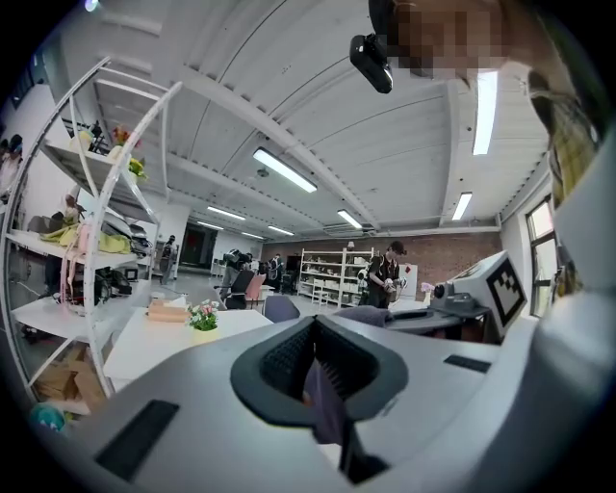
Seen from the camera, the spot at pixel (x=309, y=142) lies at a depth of 1.9 m.
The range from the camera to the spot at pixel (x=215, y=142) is 1.9 m.
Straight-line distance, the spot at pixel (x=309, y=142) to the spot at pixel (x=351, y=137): 0.6 m.
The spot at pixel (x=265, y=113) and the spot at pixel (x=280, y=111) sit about 0.2 m from each other.
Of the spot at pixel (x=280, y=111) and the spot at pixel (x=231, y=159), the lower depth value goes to the spot at pixel (x=280, y=111).
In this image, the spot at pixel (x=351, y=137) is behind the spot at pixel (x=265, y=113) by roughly 0.3 m.
